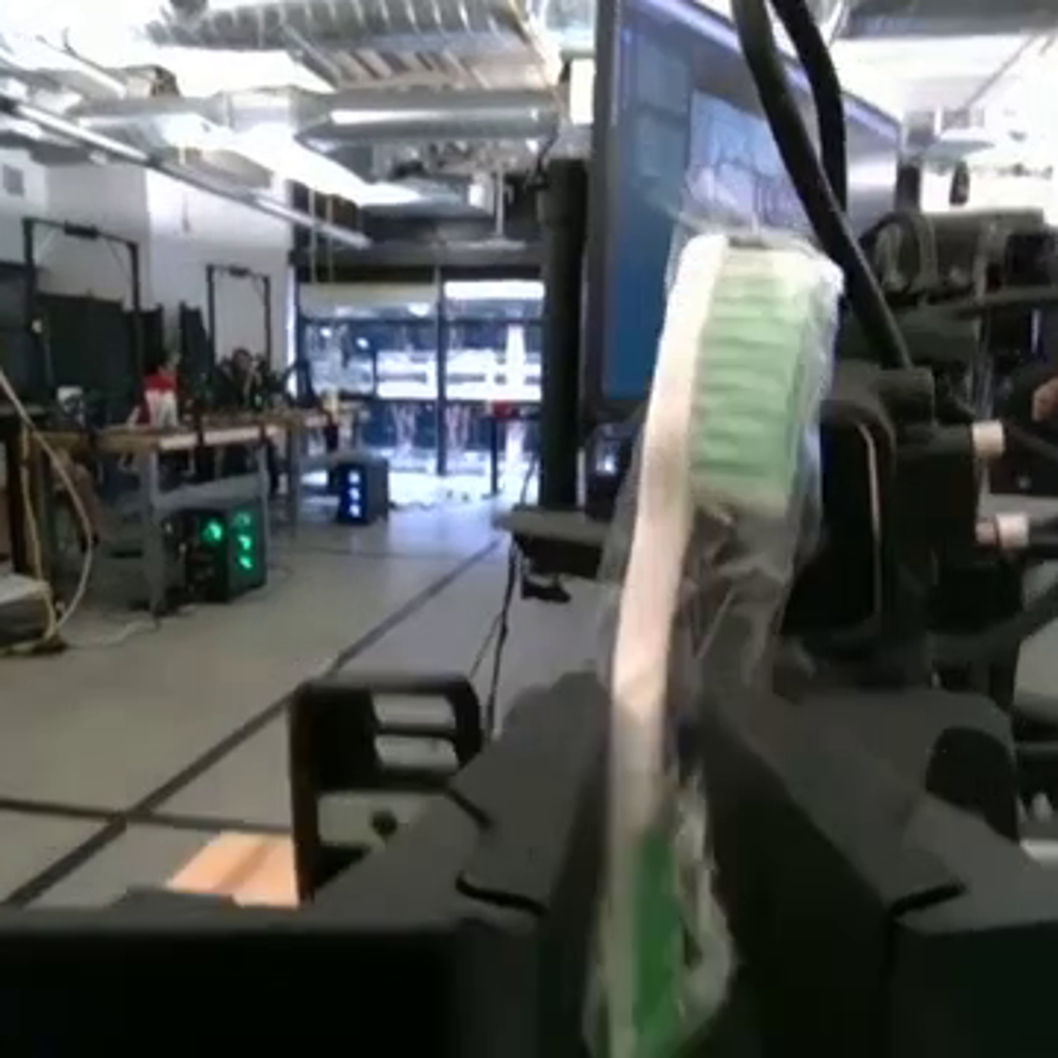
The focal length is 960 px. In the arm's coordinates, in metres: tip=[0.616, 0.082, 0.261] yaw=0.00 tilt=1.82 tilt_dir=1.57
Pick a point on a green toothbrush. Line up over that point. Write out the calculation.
Green toothbrush: pixel (703, 439)
Spot straight below the gripper: (645, 703)
Gap right in the image: about 0.007 m
Gap up in the image: about 0.002 m
Image right, in the arm's axes = (cos(yaw), sin(yaw)) = (cos(0.00), sin(0.00)) = (1.000, 0.000)
Image up, in the arm's axes = (-sin(yaw), cos(yaw)) = (0.000, 1.000)
Move = gap right * image right + gap up * image up = 0.007 * (1.000, 0.000) + 0.002 * (0.000, 1.000) = (0.007, 0.002) m
Target = tip + move = (0.616, 0.082) + (0.007, 0.002) = (0.623, 0.084) m
Length of the move = sqrt(0.007^2 + 0.002^2) = 0.007 m
Lined up already (within 0.02 m)? 0.007 < 0.02, so yes
